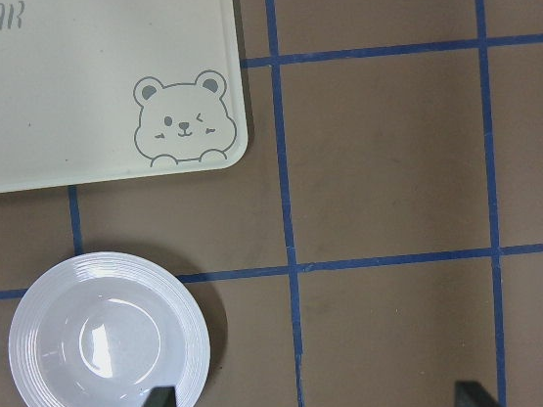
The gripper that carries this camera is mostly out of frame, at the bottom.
Query: Left or right of the claw is the plate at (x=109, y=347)?
Result: left
Query: remaining end effector advance to the plate? Give it in m. Roughly is fine.
Result: about 0.36 m
